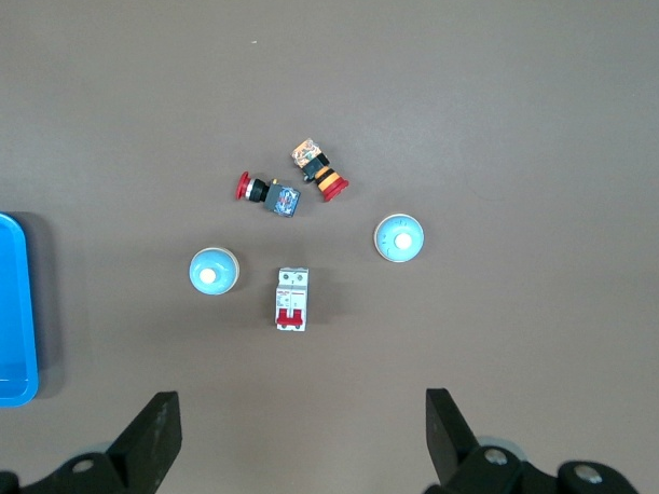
depth from camera for the spot at pixel (196,58)
Answer: 20.7 in
Can you estimate how far the spot at pixel (167,65) is from the spot at pixel (196,58)?
Answer: 1.5 in
Need depth of the spot at pixel (645,413) from the camera.
Answer: 23.4 in
Measure the spot at pixel (98,184) to the spot at pixel (143,209), straight line.
Answer: 2.6 in
